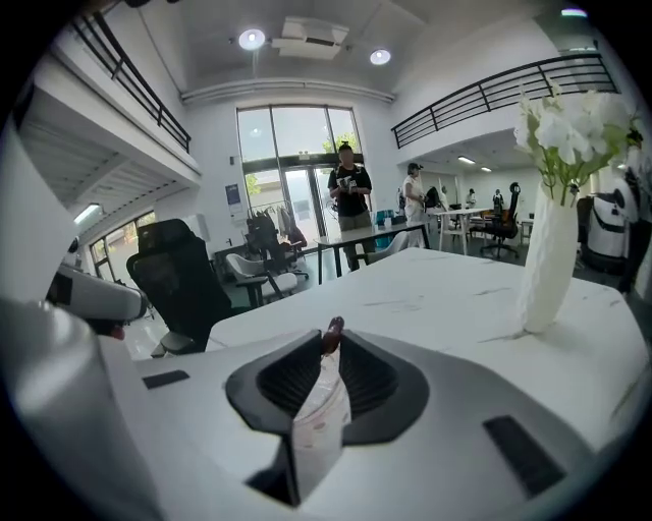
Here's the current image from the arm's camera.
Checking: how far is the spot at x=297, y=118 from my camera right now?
328.2 cm from the camera.
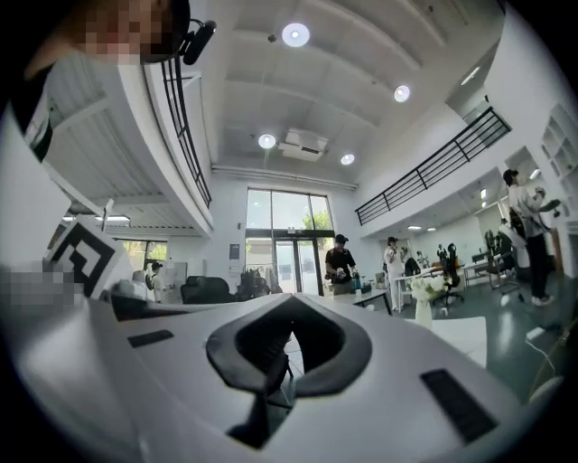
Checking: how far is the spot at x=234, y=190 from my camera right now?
446.3 cm from the camera.
